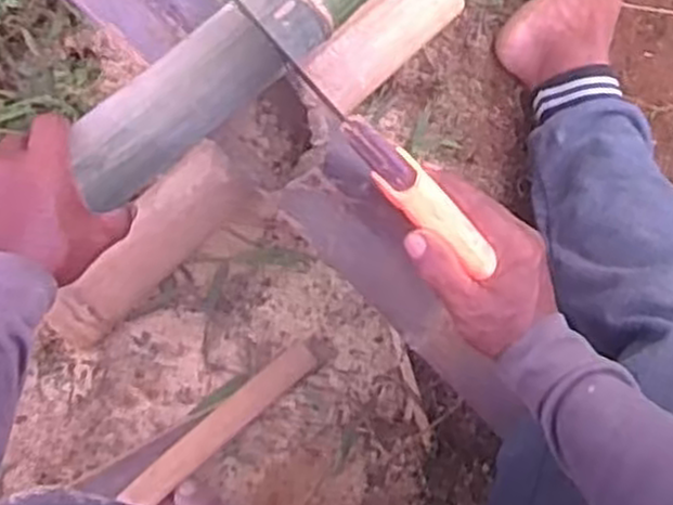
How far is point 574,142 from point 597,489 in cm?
34.0

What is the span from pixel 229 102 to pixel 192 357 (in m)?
0.285

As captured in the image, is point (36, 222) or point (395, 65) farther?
point (395, 65)

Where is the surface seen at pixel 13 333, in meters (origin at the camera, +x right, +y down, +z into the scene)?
(-0.193, 0.047, 0.531)

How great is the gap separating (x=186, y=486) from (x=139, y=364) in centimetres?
12.1

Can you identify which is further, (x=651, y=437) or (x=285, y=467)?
(x=285, y=467)

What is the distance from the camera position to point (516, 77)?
82.1 cm

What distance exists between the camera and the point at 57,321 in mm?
752

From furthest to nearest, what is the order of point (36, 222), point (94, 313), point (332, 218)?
point (94, 313) → point (332, 218) → point (36, 222)

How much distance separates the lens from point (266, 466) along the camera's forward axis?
794 mm

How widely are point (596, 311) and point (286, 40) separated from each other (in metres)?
0.324

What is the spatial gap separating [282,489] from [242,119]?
13.43 inches

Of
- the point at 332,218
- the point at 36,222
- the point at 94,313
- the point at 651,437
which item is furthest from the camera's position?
the point at 94,313

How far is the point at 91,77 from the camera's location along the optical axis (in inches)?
33.74

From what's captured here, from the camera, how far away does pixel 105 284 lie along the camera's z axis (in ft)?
2.497

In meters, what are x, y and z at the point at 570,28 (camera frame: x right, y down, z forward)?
(0.227, -0.217, 0.774)

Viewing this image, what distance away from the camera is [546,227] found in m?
0.739

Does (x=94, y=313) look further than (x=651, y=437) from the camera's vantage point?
Yes

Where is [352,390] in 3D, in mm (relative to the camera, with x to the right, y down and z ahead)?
(17, 130, 801)

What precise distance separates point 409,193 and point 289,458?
0.347 m

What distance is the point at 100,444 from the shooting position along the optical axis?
0.808 metres

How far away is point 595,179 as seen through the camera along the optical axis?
0.713 metres

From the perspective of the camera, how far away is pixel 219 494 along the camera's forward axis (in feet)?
2.588
